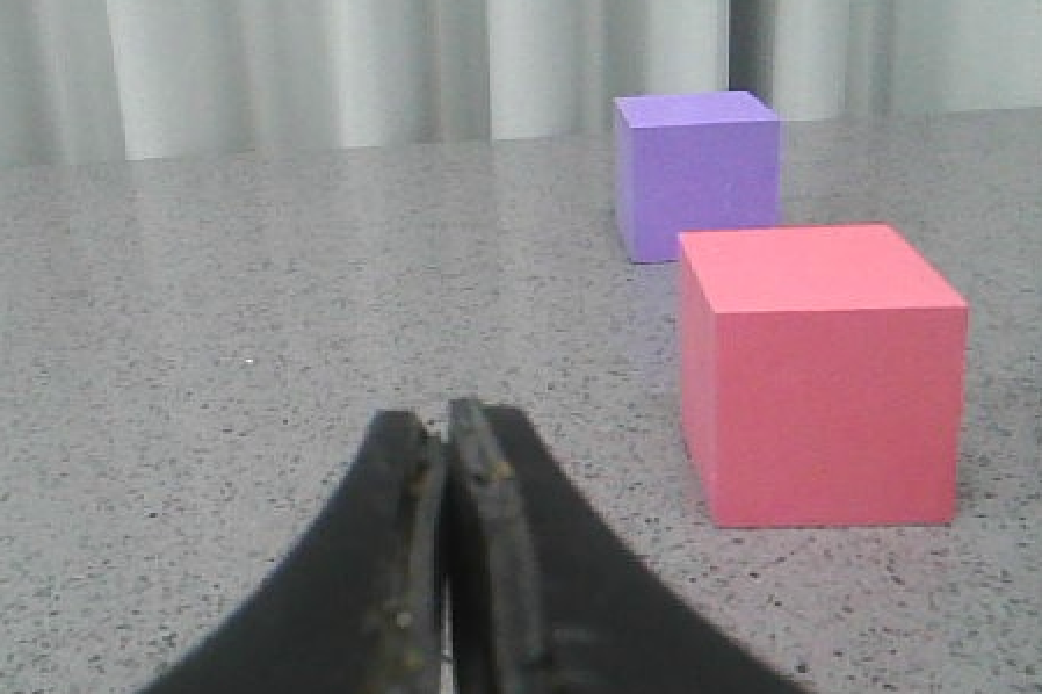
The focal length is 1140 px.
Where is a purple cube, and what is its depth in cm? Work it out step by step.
Position in the image: (697, 154)
Opposite edges: (618, 176), (778, 176)
Size in the image = 778 - 618 = 160 px
Physical size ≈ 6.6 cm
Depth = focal length · physical size / size in the image = 1140 · 6.6 / 160 = 47.0 cm
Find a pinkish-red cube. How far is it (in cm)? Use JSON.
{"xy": [820, 333], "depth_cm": 27.6}
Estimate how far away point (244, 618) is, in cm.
7.8
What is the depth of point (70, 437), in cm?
36.6
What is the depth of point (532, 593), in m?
0.080
